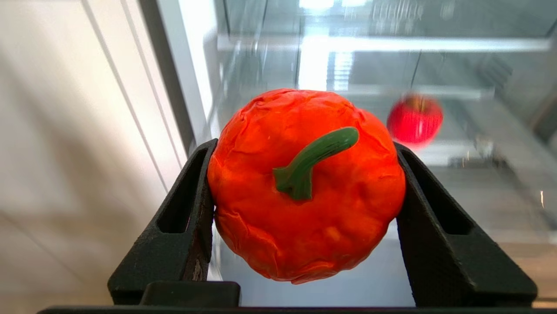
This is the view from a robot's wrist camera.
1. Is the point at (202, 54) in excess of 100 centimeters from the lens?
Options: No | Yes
No
